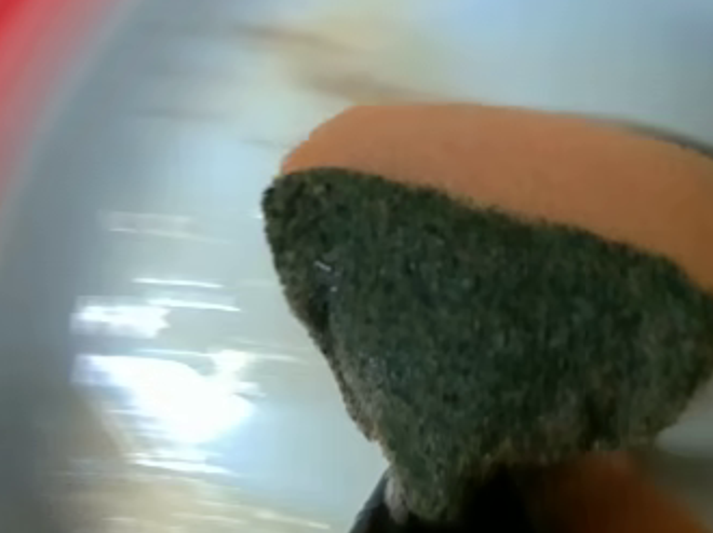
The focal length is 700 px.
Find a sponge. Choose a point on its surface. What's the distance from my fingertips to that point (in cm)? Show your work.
Where the fingertips would meet: at (442, 501), depth ≈ 9.5 cm
Sponge: at (526, 264), depth ≈ 8.1 cm
Ahead = object depth − fingertip depth = 8.1 − 9.5 = -1.4 cm
Right of the fingertips ≈ 1.0 cm
Down from the fingertips ≈ -3.2 cm
Distance = √(ahead² + right² + down²) = √((-1.4)² + 1.0² + (-3.2)²) = 3.6 cm
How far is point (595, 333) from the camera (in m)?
0.081
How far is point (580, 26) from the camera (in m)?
0.102
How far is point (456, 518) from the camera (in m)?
0.077
